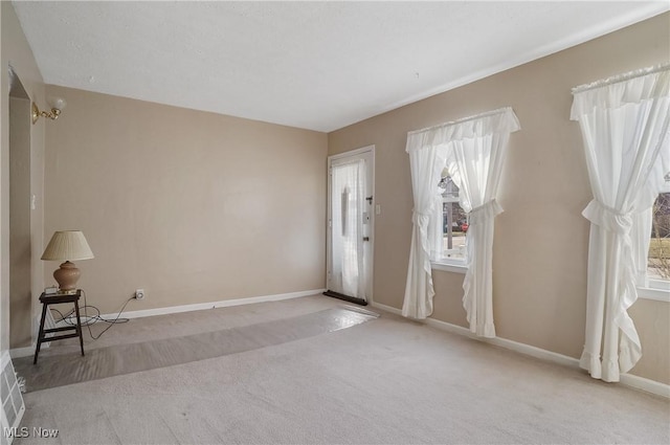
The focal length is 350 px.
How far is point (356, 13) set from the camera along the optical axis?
2.43m

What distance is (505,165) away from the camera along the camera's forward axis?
129 inches

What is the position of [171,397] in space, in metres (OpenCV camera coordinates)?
(-1.09, 1.17, 2.33)

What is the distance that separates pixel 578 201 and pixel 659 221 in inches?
20.0

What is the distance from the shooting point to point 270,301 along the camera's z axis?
16.8 ft

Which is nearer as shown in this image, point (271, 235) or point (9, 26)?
point (9, 26)

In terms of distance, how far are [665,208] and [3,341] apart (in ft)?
14.7

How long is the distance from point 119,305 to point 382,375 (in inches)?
128

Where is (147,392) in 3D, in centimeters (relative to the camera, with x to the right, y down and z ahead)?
(-129, 116, 239)

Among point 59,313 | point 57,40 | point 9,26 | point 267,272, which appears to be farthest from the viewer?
point 267,272

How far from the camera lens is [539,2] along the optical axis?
7.61 feet

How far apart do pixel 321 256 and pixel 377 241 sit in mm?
1288

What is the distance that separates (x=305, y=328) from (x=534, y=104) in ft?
10.3

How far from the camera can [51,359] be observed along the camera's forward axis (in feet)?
9.50

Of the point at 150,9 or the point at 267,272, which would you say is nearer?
the point at 150,9

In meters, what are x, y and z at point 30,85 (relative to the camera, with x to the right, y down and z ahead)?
(-2.58, -1.16, 2.95)

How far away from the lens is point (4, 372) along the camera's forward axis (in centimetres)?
200

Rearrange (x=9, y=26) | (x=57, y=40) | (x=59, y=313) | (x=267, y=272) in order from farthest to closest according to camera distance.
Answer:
1. (x=267, y=272)
2. (x=59, y=313)
3. (x=57, y=40)
4. (x=9, y=26)

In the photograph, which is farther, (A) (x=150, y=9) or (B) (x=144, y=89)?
(B) (x=144, y=89)

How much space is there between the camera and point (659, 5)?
2342mm

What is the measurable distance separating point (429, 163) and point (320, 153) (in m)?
2.28

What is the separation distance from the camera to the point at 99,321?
3.96m

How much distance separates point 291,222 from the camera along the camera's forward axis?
5.43m
